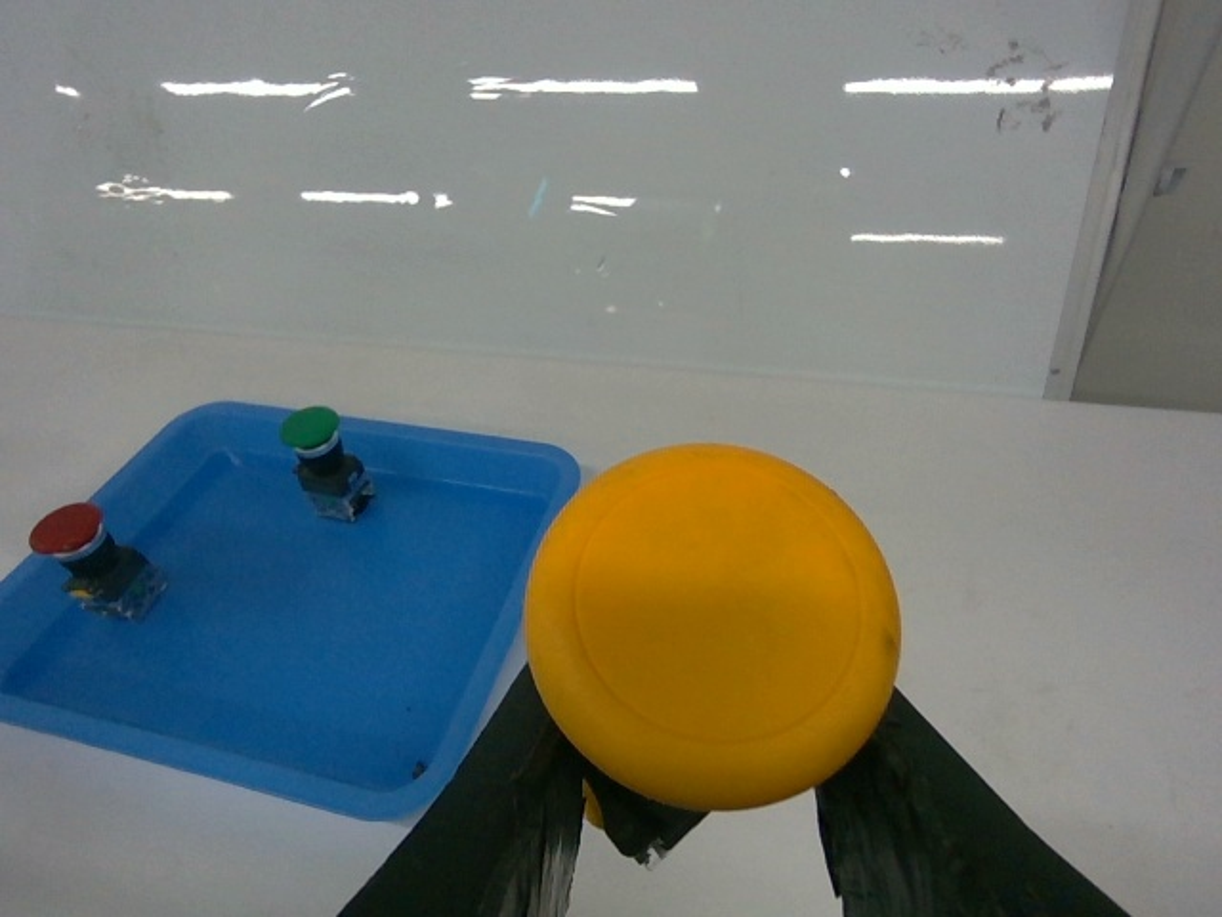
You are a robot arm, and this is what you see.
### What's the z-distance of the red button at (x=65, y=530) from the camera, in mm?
Estimated at 430 mm.

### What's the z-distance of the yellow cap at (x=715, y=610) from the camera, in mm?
Estimated at 72 mm.

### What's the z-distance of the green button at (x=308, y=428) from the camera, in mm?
Estimated at 478 mm.

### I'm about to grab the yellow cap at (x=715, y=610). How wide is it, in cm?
Maybe 3.6 cm.

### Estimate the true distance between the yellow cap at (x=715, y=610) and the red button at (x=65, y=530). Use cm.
48.4 cm or so.

